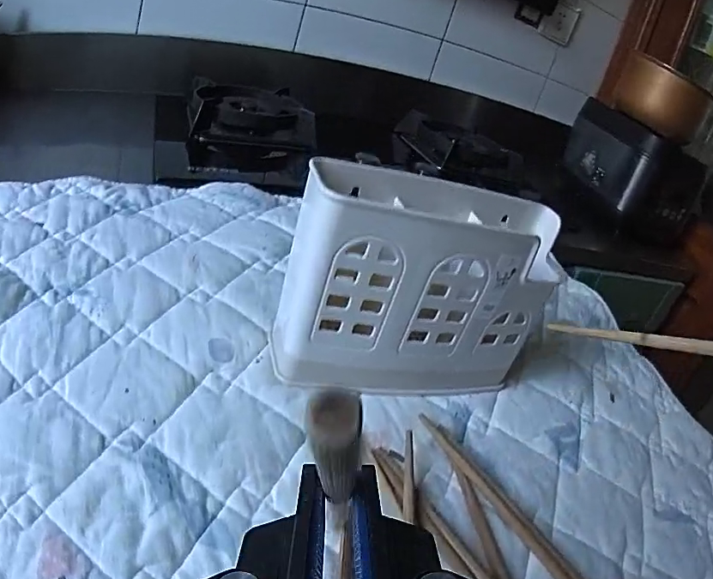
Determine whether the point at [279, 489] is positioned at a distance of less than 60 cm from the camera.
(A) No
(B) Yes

(B)

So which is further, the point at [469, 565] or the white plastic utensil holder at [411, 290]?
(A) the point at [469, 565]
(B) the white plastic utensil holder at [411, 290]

(B)

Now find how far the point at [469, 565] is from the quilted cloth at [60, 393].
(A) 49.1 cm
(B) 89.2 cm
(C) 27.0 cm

(C)

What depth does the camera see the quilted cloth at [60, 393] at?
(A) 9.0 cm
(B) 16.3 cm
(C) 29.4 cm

(C)

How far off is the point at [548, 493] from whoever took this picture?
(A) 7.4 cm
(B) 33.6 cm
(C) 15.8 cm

(B)

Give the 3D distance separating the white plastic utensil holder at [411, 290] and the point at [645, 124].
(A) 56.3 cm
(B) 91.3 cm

(B)

